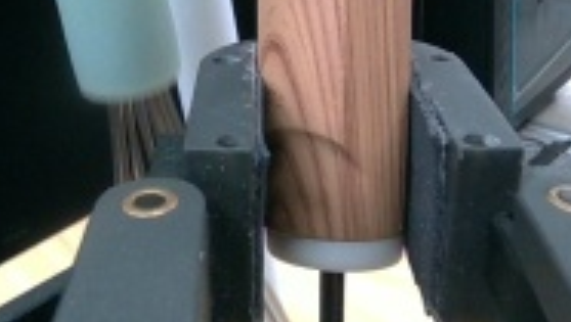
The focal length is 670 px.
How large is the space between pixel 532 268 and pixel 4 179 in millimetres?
1272

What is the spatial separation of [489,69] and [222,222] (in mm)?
1595

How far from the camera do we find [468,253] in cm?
8.0

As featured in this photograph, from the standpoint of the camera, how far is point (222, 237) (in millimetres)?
79

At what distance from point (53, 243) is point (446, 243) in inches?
22.44

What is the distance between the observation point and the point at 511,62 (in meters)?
1.703

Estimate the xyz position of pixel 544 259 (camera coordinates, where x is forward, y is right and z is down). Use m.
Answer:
(0.067, 0.025, 0.009)

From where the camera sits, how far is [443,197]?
0.078m

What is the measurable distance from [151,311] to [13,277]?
1.832ft

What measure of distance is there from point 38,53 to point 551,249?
1.225 metres

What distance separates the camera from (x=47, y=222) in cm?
132.4

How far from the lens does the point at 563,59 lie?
2039 mm

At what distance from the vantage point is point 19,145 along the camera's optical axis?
1.219 meters

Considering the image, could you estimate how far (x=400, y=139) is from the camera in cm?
9.2

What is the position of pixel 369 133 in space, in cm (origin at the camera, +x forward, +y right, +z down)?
(8.9, 1.1, -0.4)

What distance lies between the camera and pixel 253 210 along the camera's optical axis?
79 mm

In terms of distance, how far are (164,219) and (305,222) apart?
0.027 metres

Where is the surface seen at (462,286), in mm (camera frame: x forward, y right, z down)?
(81, 21, 15)
